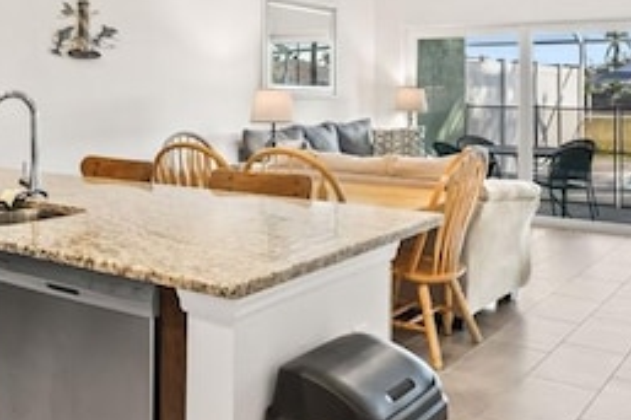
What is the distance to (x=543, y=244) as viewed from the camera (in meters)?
7.60

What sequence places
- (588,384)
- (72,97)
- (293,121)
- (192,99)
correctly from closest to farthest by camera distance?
(588,384) < (72,97) < (192,99) < (293,121)

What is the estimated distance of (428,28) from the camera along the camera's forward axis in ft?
29.5

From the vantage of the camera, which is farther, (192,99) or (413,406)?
(192,99)

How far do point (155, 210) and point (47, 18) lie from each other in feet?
9.13

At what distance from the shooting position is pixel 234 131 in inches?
272

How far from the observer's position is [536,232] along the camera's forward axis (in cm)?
823

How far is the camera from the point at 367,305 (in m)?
2.39

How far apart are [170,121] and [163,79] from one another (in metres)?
0.33

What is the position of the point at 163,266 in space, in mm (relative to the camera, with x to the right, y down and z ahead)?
(-346, 127, 1843)

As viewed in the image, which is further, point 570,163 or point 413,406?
point 570,163

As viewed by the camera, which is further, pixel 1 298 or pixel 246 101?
pixel 246 101

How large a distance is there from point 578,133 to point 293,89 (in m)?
2.80

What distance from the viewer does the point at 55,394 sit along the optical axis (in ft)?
6.87

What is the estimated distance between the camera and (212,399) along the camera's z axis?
184cm

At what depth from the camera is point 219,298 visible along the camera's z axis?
1.76 m

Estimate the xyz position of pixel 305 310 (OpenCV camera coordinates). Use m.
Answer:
(-0.03, 0.24, 2.07)

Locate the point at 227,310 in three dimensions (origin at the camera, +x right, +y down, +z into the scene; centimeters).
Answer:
(-19, 21, 178)

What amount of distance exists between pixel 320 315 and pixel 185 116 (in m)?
4.39

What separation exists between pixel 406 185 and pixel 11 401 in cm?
254

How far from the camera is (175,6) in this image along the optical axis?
241 inches

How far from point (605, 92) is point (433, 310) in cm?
458

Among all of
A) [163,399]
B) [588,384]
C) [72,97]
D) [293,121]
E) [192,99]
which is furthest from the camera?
[293,121]
